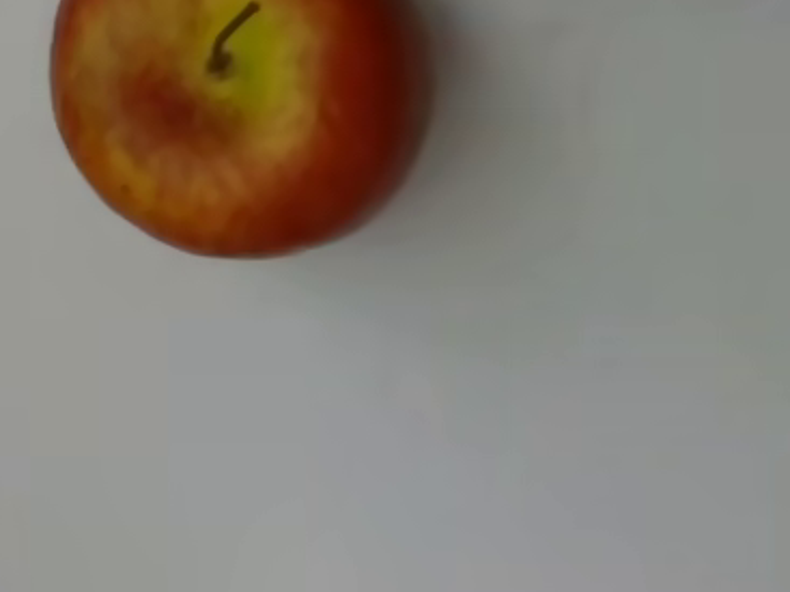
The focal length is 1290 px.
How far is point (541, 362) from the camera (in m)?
0.328
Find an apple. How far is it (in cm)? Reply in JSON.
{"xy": [240, 59], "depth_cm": 25.4}
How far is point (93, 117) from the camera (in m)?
0.257
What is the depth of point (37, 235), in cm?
33.1
